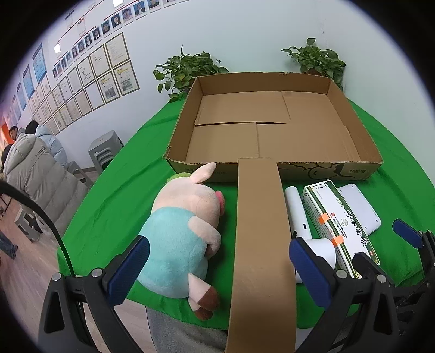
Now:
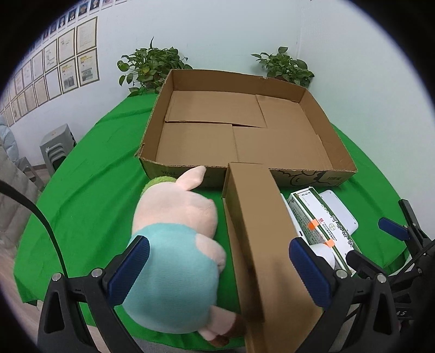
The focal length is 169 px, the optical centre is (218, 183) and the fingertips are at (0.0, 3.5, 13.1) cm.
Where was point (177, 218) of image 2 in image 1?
[181, 204]
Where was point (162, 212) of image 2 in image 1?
[170, 199]
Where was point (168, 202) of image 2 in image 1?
[176, 192]
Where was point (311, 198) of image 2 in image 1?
[326, 192]
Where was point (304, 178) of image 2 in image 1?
[323, 171]
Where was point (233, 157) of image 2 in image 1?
[255, 153]
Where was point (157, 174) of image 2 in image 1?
[181, 171]
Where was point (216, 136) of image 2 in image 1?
[240, 135]
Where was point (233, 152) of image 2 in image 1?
[256, 149]
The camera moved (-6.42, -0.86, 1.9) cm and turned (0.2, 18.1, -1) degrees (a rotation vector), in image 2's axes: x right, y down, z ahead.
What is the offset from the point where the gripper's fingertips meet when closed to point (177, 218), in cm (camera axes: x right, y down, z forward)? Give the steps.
Match in image 1: (181, 204)
Lens distortion: small
Corrected for the turn = (181, 204) rotated by (-0.2, -18.1, 1) degrees = (118, 206)
Shift in x = 118 - 177 = -59 px
Pixels from centre = 118 - 218 = -100 px
Depth = (focal length × move right - pixels from centre × move ahead) / shift = (169 × (-6.42) - (-100) × 1.9) / (-59) = (-1084.98 - (-190)) / (-59) = -894.98 / (-59) = 15.2 cm
Right of the camera ≈ -3.8 cm
Down from the camera ≈ 3.3 cm
Offset = (right, down, depth) - fingertips = (-3.8, 3.3, 15.2) - (0.0, 3.5, 13.1) = (-3.8, -0.2, 2.1) cm
Between the fingers? no
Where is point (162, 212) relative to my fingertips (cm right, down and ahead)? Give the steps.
Match in image 1: (170, 199)
Lens distortion: small
Corrected for the turn = (170, 199) rotated by (-0.2, -18.1, 1) degrees = (104, 201)
Shift in x = 104 - 162 = -58 px
Pixels from centre = 104 - 218 = -114 px
Depth = (focal length × move right - pixels from centre × move ahead) / shift = (169 × (-6.42) - (-114) × 1.9) / (-58) = (-1084.98 - (-216.6)) / (-58) = -868.38 / (-58) = 15.0 cm
Right of the camera ≈ -5.2 cm
Down from the camera ≈ 2.6 cm
Offset = (right, down, depth) - fingertips = (-5.2, 2.6, 15.0) - (0.0, 3.5, 13.1) = (-5.2, -0.9, 1.9) cm
Between the fingers? no
